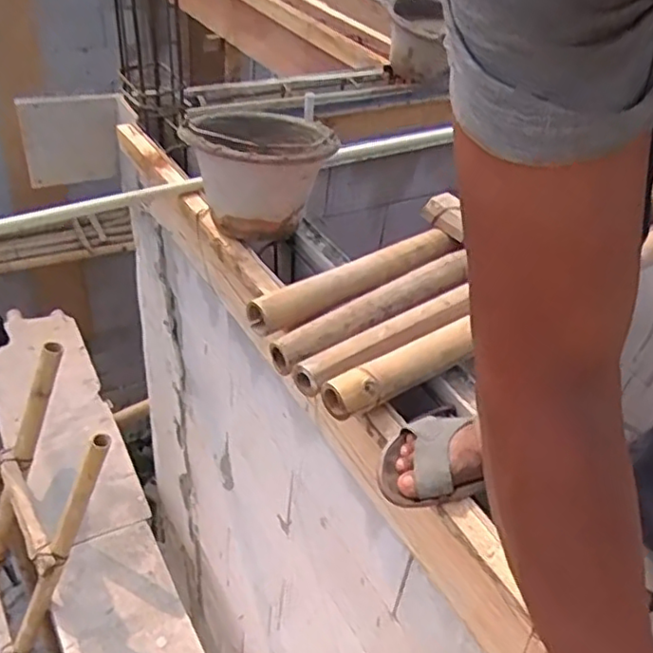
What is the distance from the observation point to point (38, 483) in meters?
2.371

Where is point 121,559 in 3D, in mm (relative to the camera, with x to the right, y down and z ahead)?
(-702, 796, 2184)

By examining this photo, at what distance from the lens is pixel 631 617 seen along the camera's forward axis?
0.336 metres

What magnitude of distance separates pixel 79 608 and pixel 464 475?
1.771m

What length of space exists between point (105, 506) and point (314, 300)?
1.885m

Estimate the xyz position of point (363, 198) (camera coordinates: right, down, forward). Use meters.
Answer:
(0.114, -0.398, 1.995)

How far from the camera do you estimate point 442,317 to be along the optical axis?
898mm

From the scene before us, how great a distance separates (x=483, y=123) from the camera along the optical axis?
0.875 feet

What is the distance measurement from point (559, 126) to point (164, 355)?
1587 millimetres

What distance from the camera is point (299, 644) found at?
1.525 metres

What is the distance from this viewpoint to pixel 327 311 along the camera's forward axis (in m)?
0.905

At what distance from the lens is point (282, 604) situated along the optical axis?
5.159ft

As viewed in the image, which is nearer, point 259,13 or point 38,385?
point 38,385

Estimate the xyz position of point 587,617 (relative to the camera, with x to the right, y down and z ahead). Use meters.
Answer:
(0.136, 0.152, 0.334)

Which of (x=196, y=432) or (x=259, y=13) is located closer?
(x=196, y=432)

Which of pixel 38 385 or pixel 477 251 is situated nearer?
pixel 477 251

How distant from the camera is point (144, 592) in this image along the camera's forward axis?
6.981ft

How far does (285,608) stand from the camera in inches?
61.11

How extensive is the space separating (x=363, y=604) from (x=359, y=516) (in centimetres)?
20.4

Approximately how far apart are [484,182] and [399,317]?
2.006ft

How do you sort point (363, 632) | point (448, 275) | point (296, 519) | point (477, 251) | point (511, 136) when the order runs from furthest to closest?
point (296, 519), point (363, 632), point (448, 275), point (477, 251), point (511, 136)

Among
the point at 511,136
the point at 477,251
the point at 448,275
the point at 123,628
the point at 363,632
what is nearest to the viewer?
the point at 511,136

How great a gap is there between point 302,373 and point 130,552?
1.708 meters
